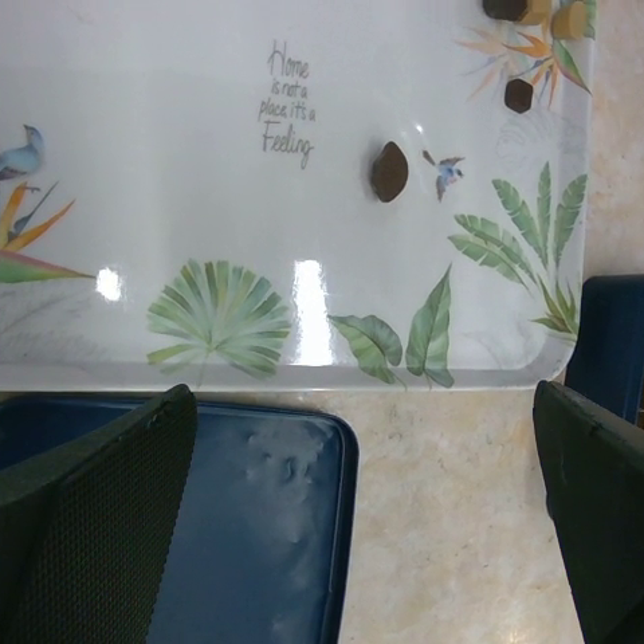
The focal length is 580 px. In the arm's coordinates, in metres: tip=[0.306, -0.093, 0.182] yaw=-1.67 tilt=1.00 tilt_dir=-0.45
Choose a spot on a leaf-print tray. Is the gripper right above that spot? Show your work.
Leaf-print tray: at (89, 218)
Where the gripper would land: (218, 372)
Offset right in the picture ~ -0.059 m
Offset up in the picture ~ 0.070 m
Picture right, in the arm's axes = (cos(yaw), sin(yaw)) = (cos(-1.67), sin(-1.67)) = (-0.099, -0.995)
Picture up, in the arm's axes = (-sin(yaw), cos(yaw)) = (0.995, -0.099)
Move = offset right * picture right + offset up * picture up = -0.059 * (-0.099, -0.995) + 0.070 * (0.995, -0.099) = (0.075, 0.052) m
Target = tip + move = (0.306, -0.093) + (0.075, 0.052) = (0.381, -0.041) m
Distance to move = sqrt(0.075**2 + 0.052**2) = 0.091 m
Lined up (within 0.02 m)? 0.091 >= 0.02, so no
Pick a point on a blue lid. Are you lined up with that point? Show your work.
Blue lid: at (254, 577)
Where the gripper would land: (218, 372)
Offset right in the picture ~ 0.024 m
Offset up in the picture ~ -0.110 m
Picture right, in the arm's axes = (cos(yaw), sin(yaw)) = (cos(-1.67), sin(-1.67)) = (-0.099, -0.995)
Picture up, in the arm's axes = (-sin(yaw), cos(yaw)) = (0.995, -0.099)
Move = offset right * picture right + offset up * picture up = 0.024 * (-0.099, -0.995) + (-0.110) * (0.995, -0.099) = (-0.112, -0.013) m
Target = tip + move = (0.306, -0.093) + (-0.112, -0.013) = (0.194, -0.106) m
Distance to move = sqrt((-0.112)**2 + (-0.013)**2) = 0.113 m
Lined up (within 0.02 m)? 0.113 >= 0.02, so no
